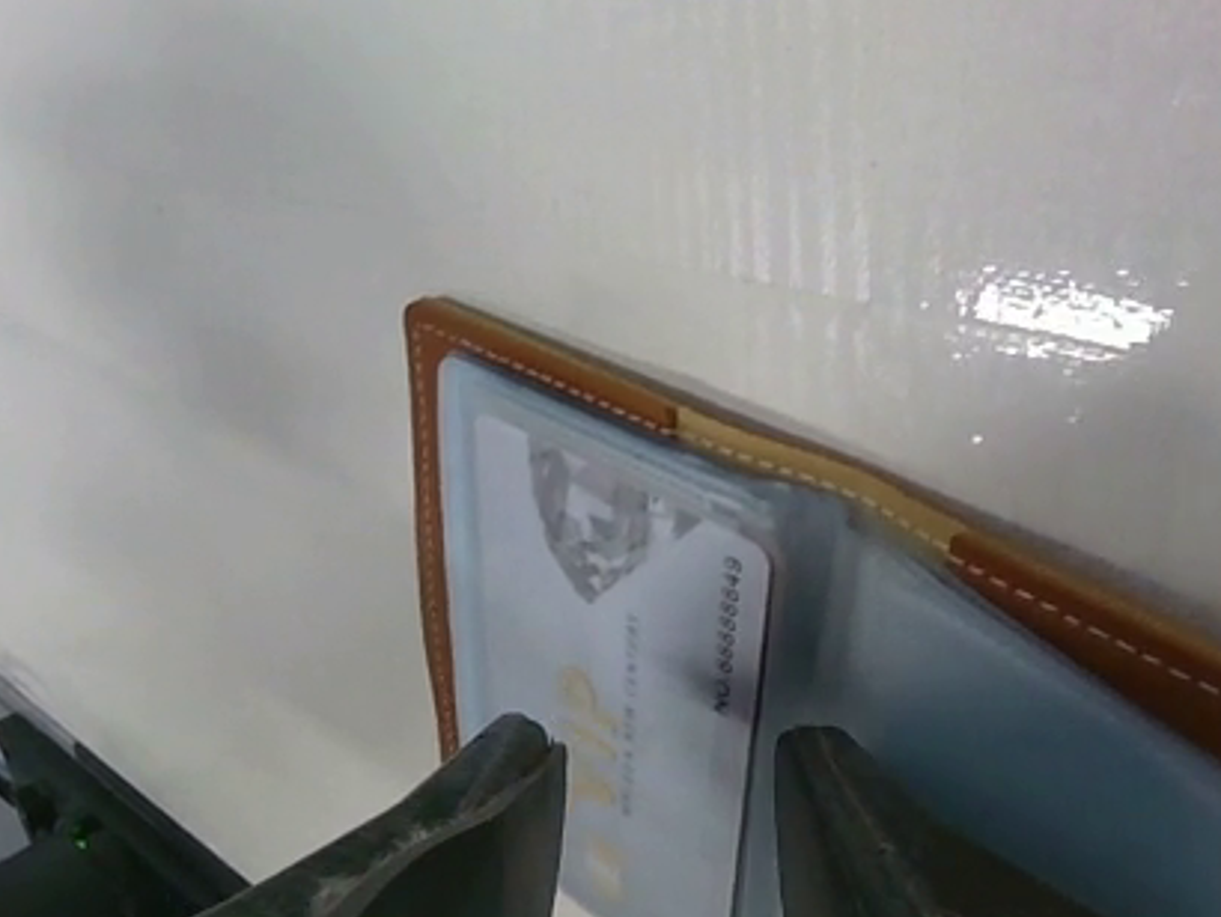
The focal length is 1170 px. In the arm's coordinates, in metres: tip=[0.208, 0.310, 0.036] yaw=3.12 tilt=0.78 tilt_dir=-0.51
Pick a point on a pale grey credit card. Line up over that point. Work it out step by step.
Pale grey credit card: at (623, 596)
Where the gripper would land: (737, 693)
Offset right in the picture: about -0.021 m
Offset up in the picture: about 0.007 m
Picture right, in the arm's axes = (cos(yaw), sin(yaw)) = (cos(3.12), sin(3.12)) = (-1.000, 0.022)
Picture up, in the arm's axes = (-sin(yaw), cos(yaw)) = (-0.022, -1.000)
Move = offset right * picture right + offset up * picture up = -0.021 * (-1.000, 0.022) + 0.007 * (-0.022, -1.000) = (0.021, -0.007) m
Target = tip + move = (0.208, 0.310) + (0.021, -0.007) = (0.229, 0.303) m
Distance to move = sqrt(0.021^2 + (-0.007)^2) = 0.022 m
Already lined up (within 0.02 m)? 0.022 >= 0.02, so no
